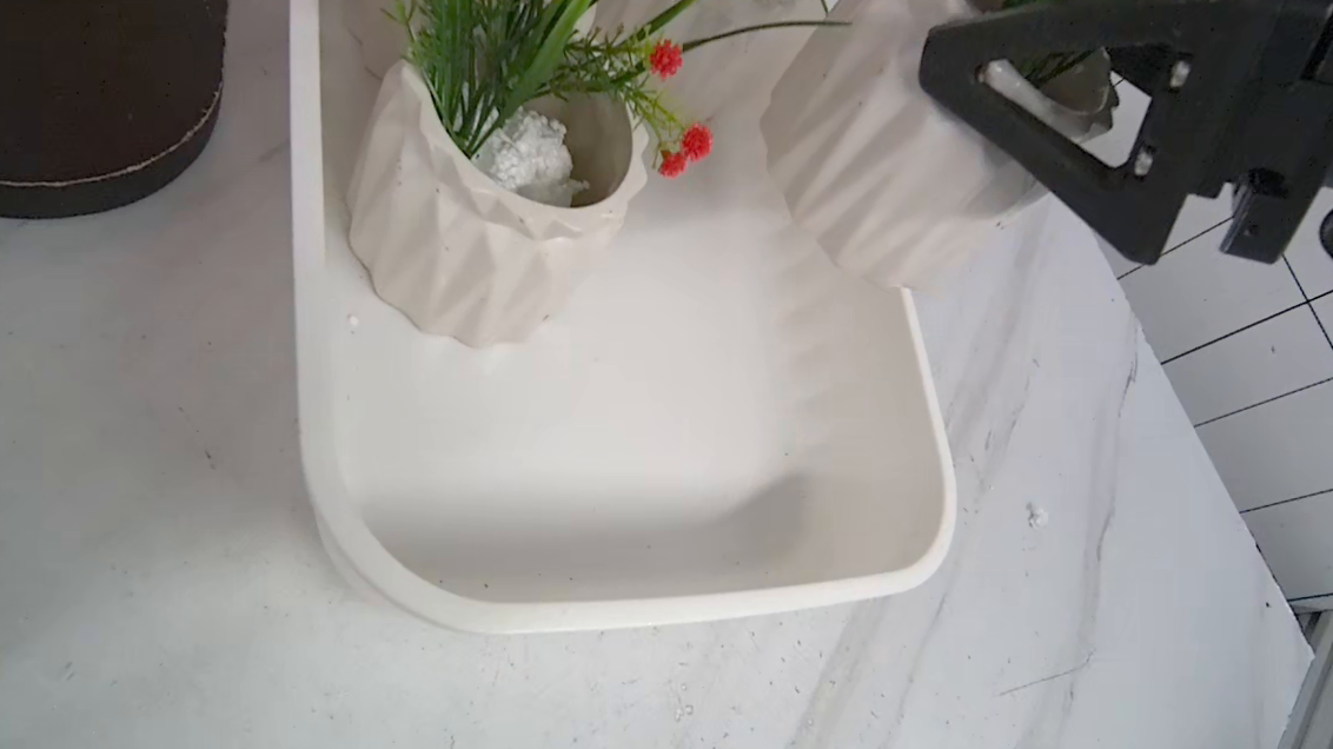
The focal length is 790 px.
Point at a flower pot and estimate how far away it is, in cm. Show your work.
Position in the image: (476, 258)
Edge pixels: (350, 188), (614, 234)
Size in the image = √((614 − 350)² + (234 − 188)²) = 268 px
Actual size ≈ 9.3 cm
Depth = focal length × actual size / size in the image = 790 × 9.3 / 268 = 27.4 cm
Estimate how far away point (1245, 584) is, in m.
0.600
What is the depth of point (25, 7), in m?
0.244
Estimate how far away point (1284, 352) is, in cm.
62.8
